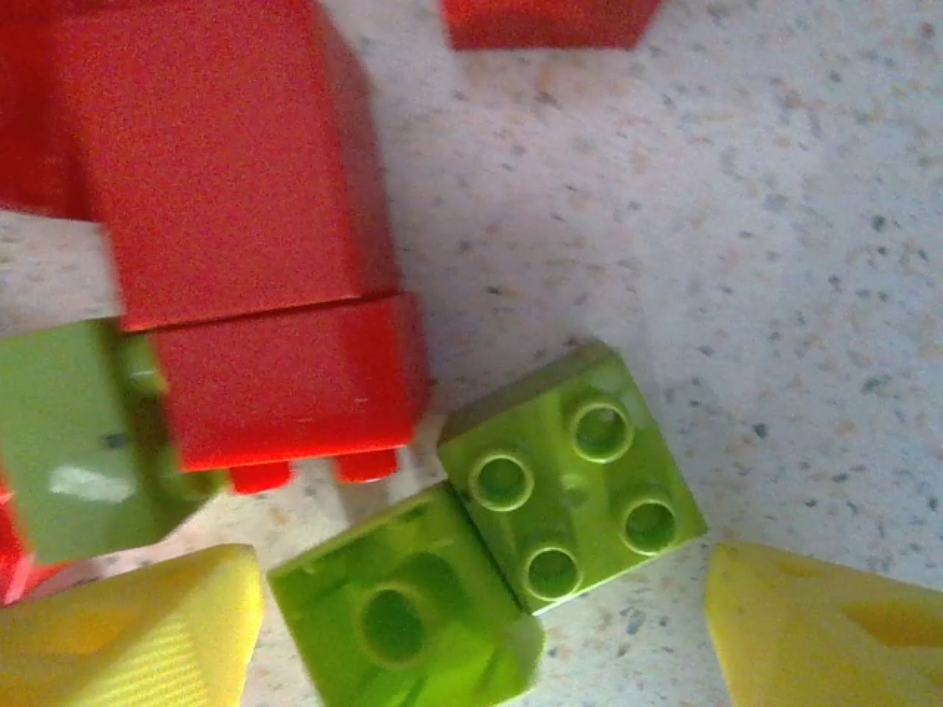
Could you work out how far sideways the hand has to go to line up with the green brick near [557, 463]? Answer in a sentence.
The off-center distance of the green brick near [557, 463] from the gripper centerline is 1.1 centimetres to the right.

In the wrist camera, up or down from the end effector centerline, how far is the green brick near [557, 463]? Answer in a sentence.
The gripper's vertical error to the green brick near [557, 463], expressed in its own frame, is 2.1 centimetres up.

